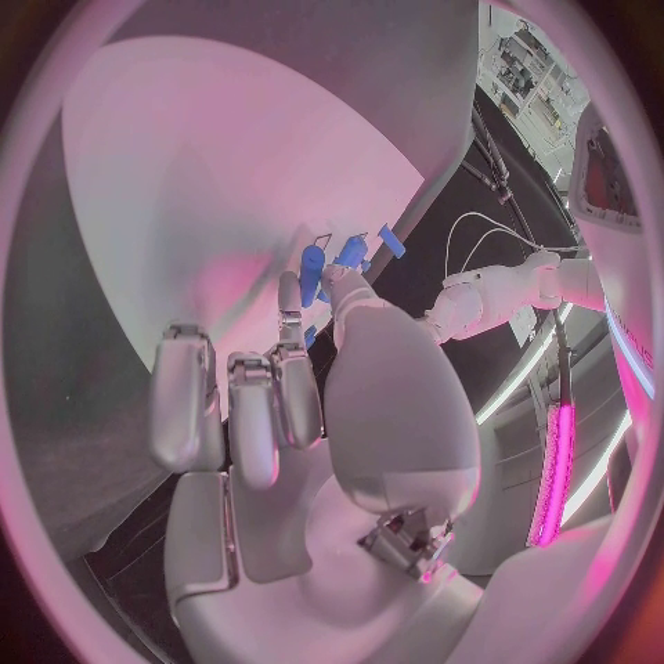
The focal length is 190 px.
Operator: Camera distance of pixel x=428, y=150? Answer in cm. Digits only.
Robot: 16.6
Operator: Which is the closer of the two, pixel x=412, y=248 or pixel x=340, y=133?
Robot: pixel x=340, y=133
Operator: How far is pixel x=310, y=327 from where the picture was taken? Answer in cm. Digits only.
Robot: 35.6
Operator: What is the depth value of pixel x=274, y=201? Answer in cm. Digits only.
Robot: 7.9
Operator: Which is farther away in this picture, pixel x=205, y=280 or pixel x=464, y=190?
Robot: pixel x=464, y=190
